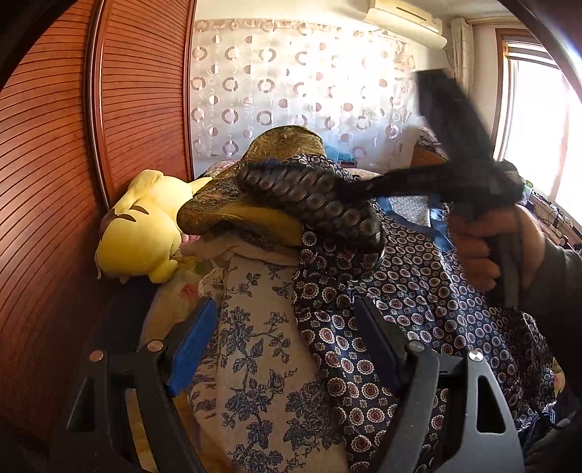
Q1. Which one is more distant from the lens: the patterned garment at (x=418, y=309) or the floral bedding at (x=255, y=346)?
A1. patterned garment

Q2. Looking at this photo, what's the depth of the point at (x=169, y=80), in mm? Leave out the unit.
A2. 692

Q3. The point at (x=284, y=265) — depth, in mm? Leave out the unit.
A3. 254

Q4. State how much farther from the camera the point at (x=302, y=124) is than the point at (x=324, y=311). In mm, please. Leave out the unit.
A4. 1623

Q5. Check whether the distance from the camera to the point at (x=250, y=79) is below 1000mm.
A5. no

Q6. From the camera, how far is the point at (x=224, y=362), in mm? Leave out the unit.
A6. 157

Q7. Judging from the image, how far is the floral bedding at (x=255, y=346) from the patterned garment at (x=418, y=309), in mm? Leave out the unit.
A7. 169

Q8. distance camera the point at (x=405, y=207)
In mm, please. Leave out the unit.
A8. 406

